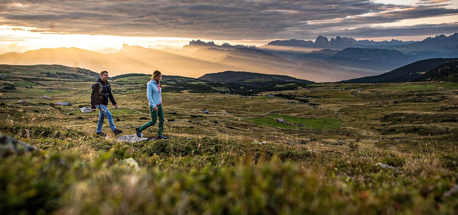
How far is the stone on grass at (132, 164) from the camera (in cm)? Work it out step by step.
Opposite edges: (123, 159), (139, 169)
Actual span ~ 41.7 cm
Span in the image = sqrt((139 - 123)**2 + (169 - 159)**2) = 19 px
Focal length ~ 250 px
Depth = focal length * actual span / span in the image = 250 * 41.7 / 19 = 548.7 cm
